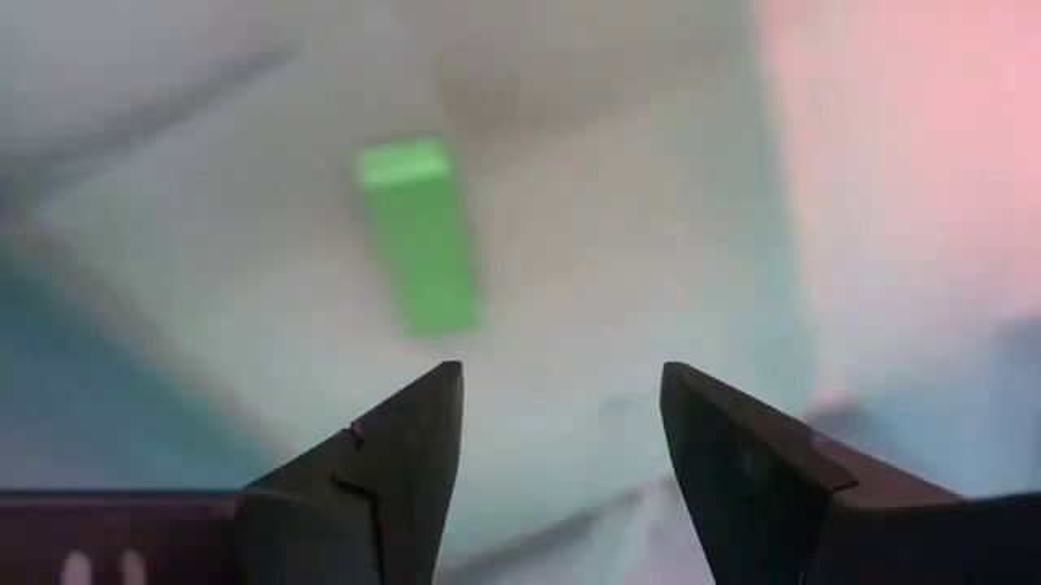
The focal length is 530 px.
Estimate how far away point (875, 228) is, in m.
0.164
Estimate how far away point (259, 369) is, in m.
0.152
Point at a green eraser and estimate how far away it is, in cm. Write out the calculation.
Position in the image: (407, 169)
Edges: (378, 246), (468, 227)
Span in pixels = √((468 − 378)² + (246 − 227)²) = 92 px
Real span ≈ 2.4 cm
Distance = focal length × real span ÷ span in pixels = 530 × 2.4 ÷ 92 = 13.8 cm
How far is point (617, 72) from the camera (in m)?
0.123
